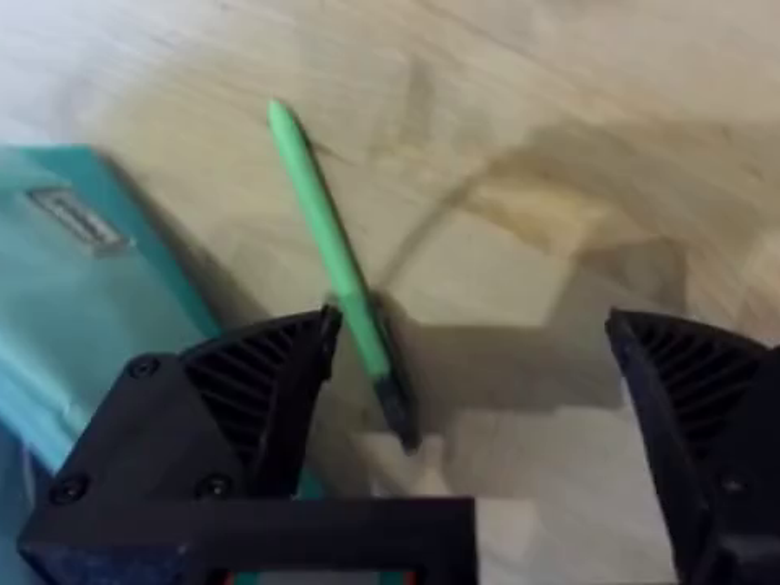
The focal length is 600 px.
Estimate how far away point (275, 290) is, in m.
0.250
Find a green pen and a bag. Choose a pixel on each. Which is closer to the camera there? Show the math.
Green pen: at (333, 260), depth ≈ 23.6 cm
Bag: at (56, 293), depth ≈ 18.6 cm
Compare the depths: 18.6 < 23.6
Answer: bag
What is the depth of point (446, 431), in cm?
24.6
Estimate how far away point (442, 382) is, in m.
0.243
